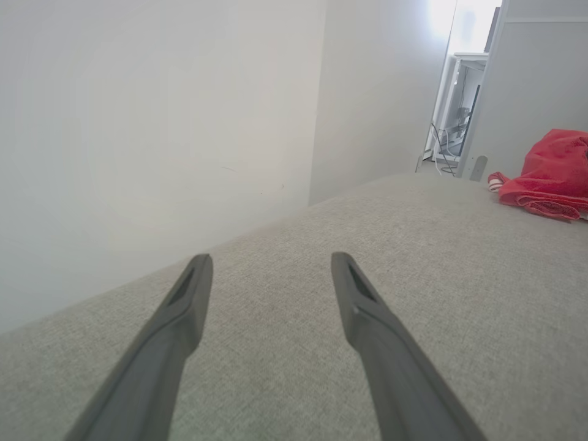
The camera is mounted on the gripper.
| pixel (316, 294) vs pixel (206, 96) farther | Pixel (206, 96) |
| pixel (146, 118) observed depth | 14.1 inches |
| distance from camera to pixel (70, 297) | 13.7 inches |
